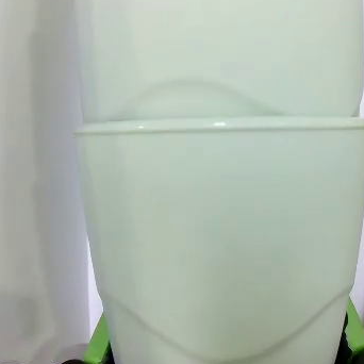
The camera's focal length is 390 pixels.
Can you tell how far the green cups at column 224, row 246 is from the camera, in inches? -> 2.6 inches
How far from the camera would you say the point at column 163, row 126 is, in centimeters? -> 6.2 centimeters
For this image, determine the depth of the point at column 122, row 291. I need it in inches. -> 3.1 inches
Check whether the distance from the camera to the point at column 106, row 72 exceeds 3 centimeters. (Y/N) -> Y
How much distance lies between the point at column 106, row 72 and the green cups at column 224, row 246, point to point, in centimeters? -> 3.7 centimeters
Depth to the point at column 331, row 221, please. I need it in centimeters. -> 6.9 centimeters
